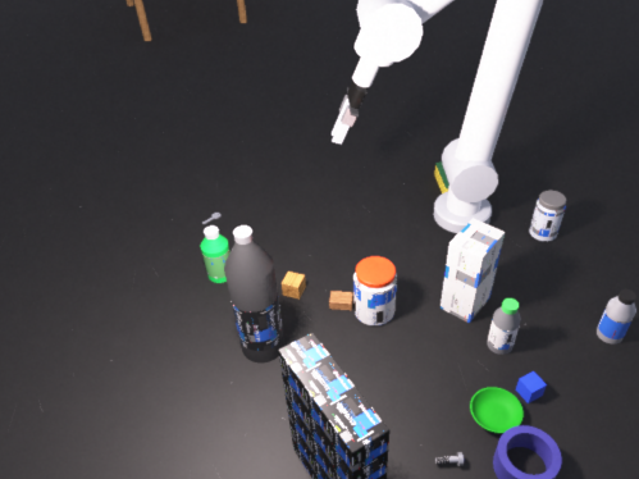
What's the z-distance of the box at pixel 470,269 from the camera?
115 cm
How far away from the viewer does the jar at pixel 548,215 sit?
136 cm
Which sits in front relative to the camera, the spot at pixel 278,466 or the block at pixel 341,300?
the spot at pixel 278,466
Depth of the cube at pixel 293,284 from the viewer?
129 cm
